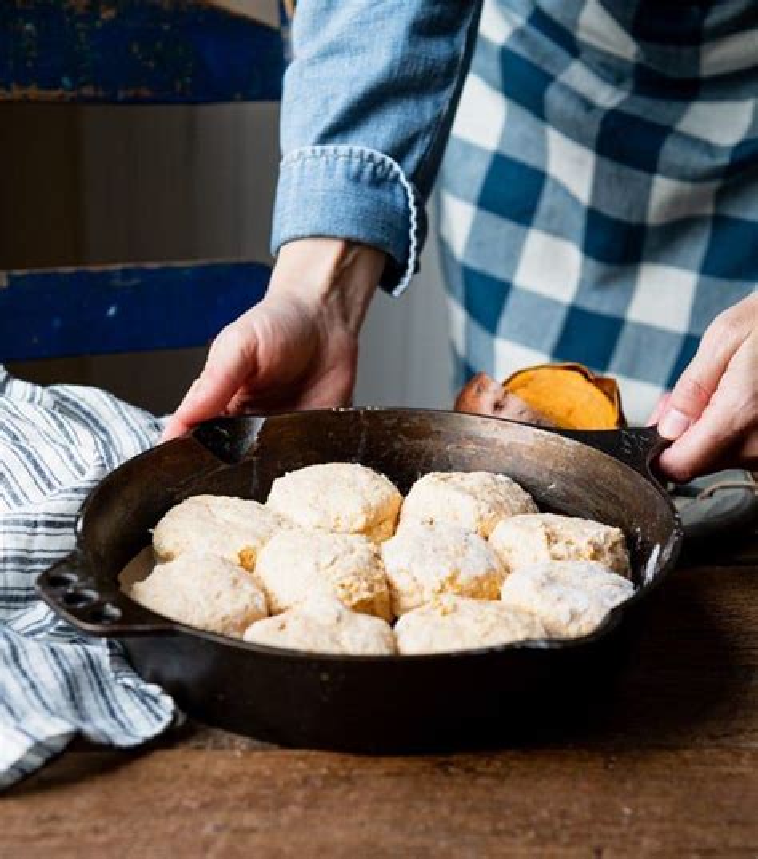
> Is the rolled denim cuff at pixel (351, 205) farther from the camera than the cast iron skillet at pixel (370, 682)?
yep
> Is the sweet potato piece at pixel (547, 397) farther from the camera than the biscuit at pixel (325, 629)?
yep
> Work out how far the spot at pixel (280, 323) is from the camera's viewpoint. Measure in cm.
It's roughly 113.1 centimetres from the lens.
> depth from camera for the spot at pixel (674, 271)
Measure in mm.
Around 1464 millimetres.
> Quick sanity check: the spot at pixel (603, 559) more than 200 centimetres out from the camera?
nope
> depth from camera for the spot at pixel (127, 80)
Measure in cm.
I'd estimate 143.2 centimetres.
